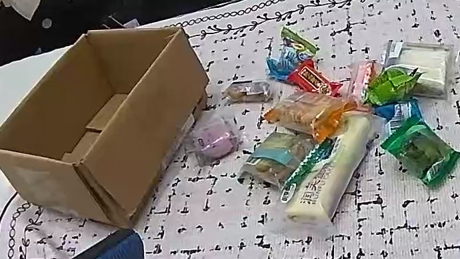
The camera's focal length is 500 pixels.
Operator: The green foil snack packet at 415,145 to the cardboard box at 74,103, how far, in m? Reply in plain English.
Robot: From the green foil snack packet at 415,145 to the cardboard box at 74,103 it is 0.403m.
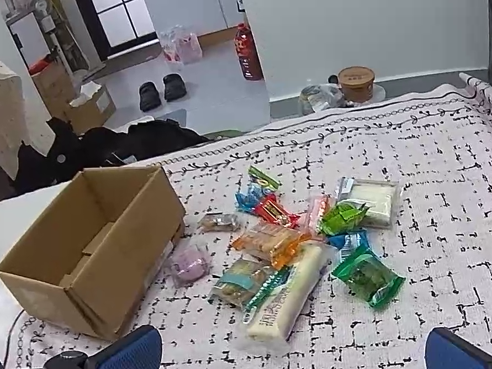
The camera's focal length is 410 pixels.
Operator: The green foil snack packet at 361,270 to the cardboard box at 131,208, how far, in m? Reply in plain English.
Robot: From the green foil snack packet at 361,270 to the cardboard box at 131,208 it is 0.257m.
